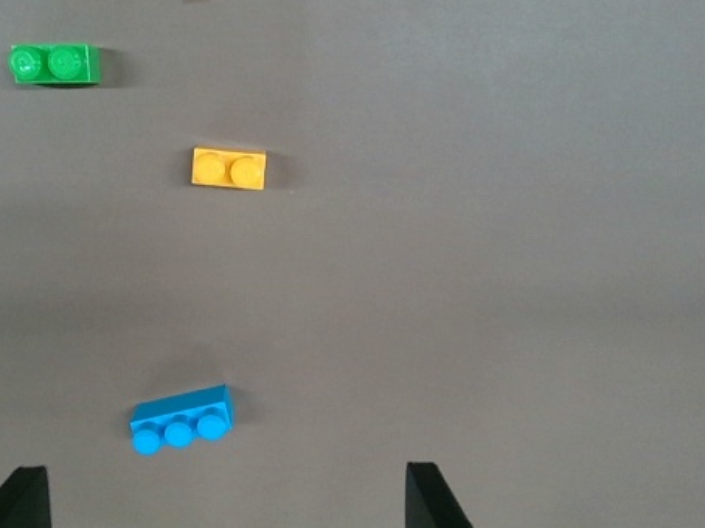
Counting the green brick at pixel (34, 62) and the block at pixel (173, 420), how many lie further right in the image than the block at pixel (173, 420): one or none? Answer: None.
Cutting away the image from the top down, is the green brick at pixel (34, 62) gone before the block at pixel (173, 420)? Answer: Yes.
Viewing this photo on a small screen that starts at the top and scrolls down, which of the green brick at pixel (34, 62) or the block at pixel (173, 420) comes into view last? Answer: The block.
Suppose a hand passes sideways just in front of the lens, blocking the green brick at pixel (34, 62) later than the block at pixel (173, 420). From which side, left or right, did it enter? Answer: Right.
